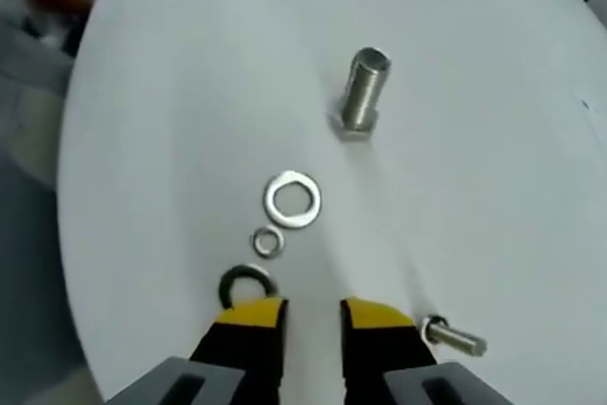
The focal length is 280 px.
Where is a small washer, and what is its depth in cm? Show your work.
Position in the image: (266, 251)
Endpoints: (257, 230), (280, 254)
Size in the image = √((280 - 257)² + (254 - 230)²) = 33 px
Physical size ≈ 1.9 cm
Distance = focal length × physical size / size in the image = 280 × 1.9 / 33 = 16.1 cm
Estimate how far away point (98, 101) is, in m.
0.191
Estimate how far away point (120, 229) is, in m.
0.159
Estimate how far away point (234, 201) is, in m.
0.166
